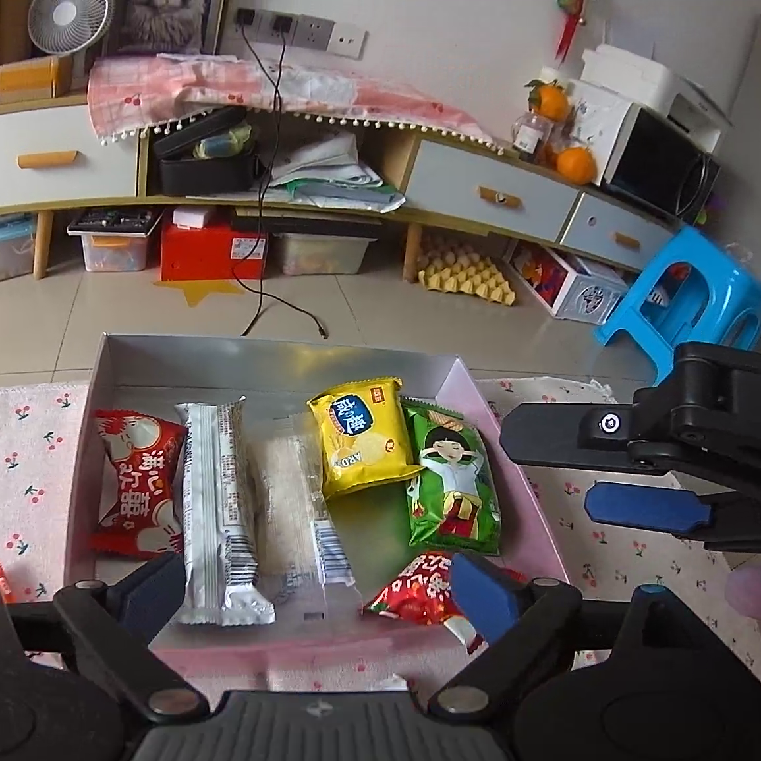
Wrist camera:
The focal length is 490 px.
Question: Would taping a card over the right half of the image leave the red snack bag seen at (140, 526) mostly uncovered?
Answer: yes

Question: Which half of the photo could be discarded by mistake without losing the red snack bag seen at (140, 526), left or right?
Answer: right

